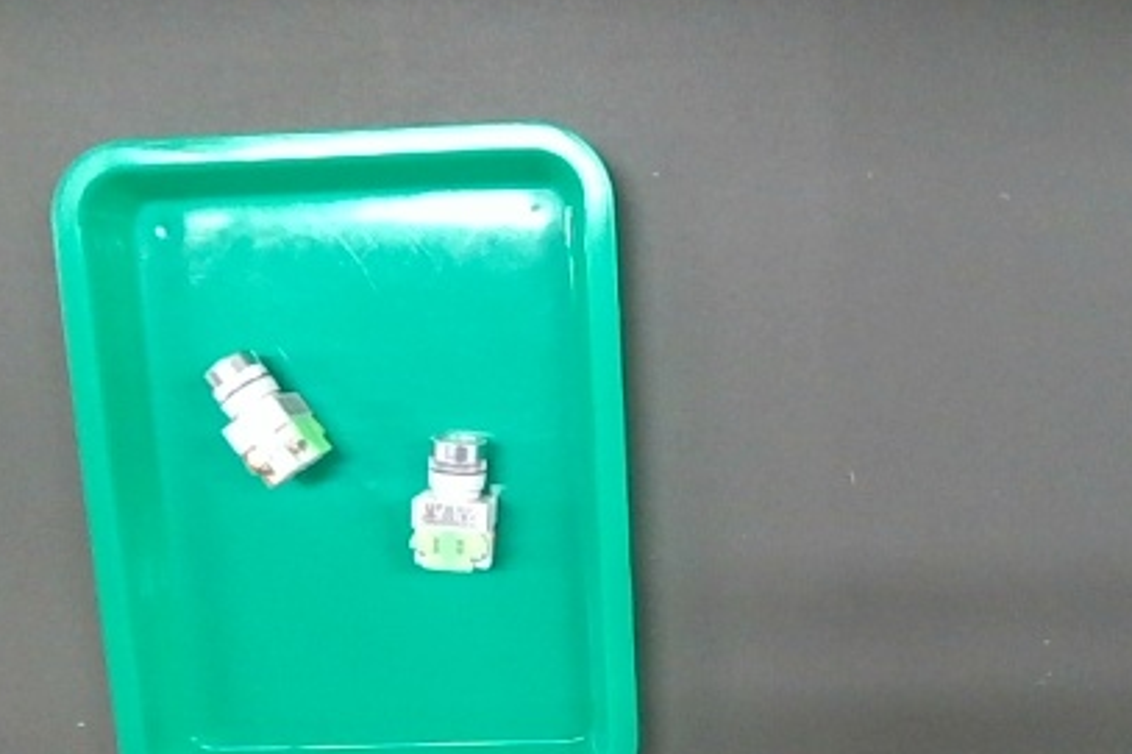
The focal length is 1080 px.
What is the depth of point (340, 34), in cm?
51.0
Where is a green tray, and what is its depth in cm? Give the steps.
Position in the image: (418, 279)
Opposite edges: (86, 486), (625, 460)
Apparent span = sqrt((625 - 86)^2 + (486 - 460)^2) = 540 px
Actual span: about 26.1 cm
Distance from the camera = focal length * actual span / apparent span = 1080 * 26.1 / 540 = 52.2 cm
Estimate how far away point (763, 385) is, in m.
0.533
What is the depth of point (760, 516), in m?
0.543
